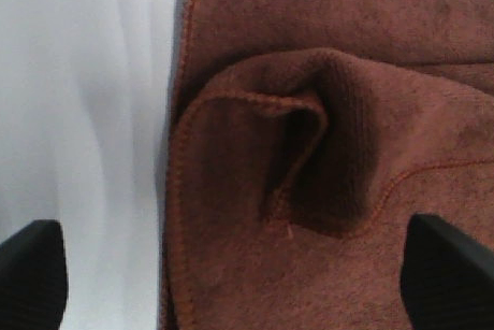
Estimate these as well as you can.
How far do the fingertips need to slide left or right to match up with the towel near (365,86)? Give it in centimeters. 3.8 cm to the right or so.
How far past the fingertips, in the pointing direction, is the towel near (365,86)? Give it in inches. Approximately 1.6 in.
